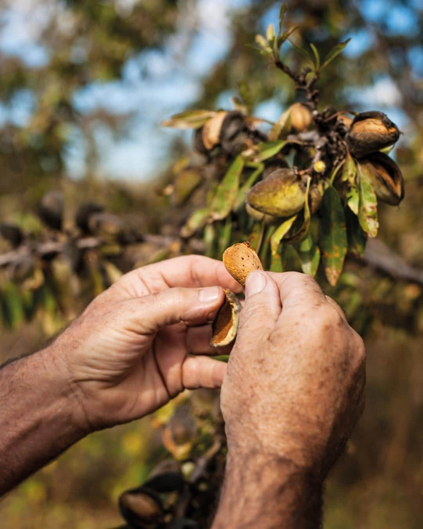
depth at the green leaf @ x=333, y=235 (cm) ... 56.0
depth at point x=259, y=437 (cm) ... 46.5
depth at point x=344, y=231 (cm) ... 56.0
